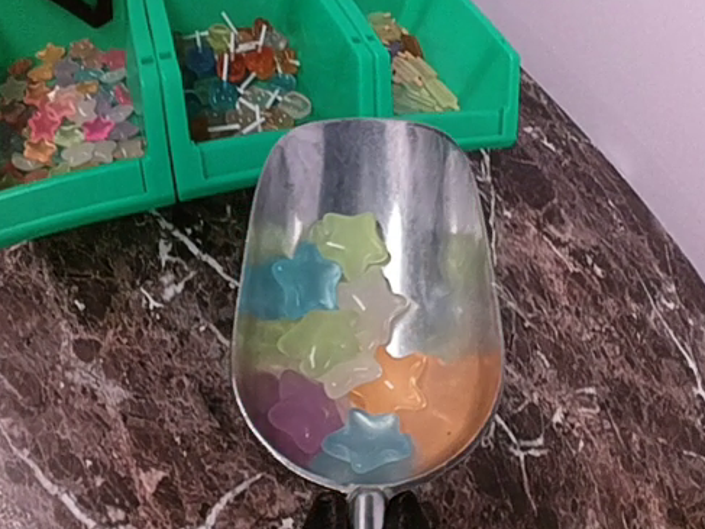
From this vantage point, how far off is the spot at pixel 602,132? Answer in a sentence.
The camera is 56.1 cm from the spot at pixel 602,132.
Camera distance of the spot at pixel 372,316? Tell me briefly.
Somewhere near 10.6 cm.
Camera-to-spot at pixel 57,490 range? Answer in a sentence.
The depth is 21.7 cm.
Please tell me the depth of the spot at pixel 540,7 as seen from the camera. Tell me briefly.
Approximately 55.2 cm.
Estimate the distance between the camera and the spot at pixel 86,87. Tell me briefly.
Estimated at 29.4 cm.
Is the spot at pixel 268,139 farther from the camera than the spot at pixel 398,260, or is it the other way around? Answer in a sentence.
The spot at pixel 268,139 sits farther back.
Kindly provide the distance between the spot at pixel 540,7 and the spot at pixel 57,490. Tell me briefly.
roughly 69.2 cm
